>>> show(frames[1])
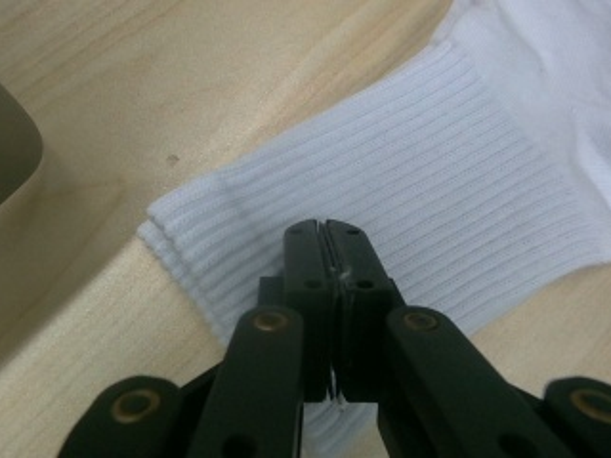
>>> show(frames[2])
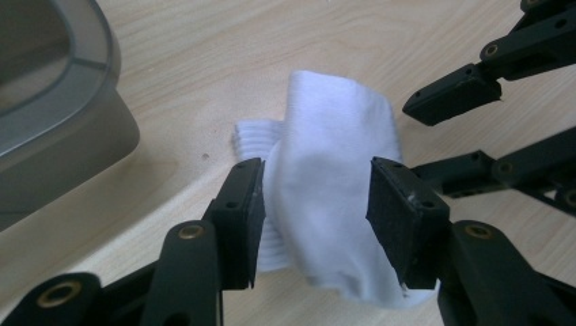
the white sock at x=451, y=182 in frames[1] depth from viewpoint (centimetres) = 12
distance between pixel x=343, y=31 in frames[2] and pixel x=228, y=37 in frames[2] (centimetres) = 7
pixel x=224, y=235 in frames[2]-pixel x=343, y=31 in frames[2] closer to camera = pixel x=224, y=235 in frames[2]
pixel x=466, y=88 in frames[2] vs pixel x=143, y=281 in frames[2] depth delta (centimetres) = 8
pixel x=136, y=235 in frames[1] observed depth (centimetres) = 11
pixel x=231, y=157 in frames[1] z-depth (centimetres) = 12
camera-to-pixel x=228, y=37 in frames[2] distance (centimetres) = 17
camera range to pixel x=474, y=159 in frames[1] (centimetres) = 12
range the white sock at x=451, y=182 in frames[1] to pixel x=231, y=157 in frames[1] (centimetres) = 6
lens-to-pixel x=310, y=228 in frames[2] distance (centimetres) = 14
